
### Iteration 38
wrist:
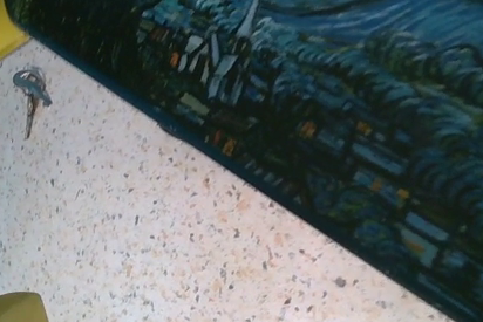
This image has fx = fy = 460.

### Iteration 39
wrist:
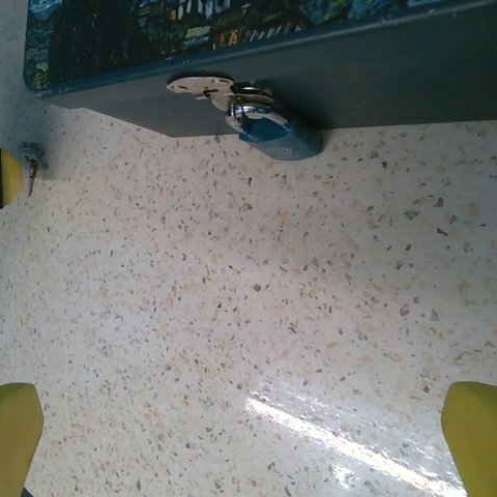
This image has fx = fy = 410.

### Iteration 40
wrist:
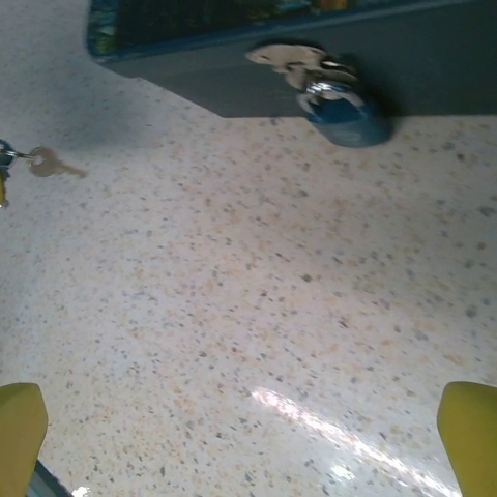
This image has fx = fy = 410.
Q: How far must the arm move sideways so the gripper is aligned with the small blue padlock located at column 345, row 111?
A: Roughly 0.04 metres right for the small blue padlock located at column 345, row 111.
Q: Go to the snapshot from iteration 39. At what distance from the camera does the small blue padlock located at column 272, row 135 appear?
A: About 0.15 metres.
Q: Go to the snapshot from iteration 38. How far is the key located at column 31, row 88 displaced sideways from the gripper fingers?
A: Approximately 0.14 metres left.
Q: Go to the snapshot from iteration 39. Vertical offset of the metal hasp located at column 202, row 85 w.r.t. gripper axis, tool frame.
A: Looks like 0.06 metres up.
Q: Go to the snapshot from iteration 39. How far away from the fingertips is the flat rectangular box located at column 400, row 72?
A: 0.09 metres, roughly.
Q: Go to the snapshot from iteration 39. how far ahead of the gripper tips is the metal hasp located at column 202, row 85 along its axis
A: Roughly 0.06 metres.
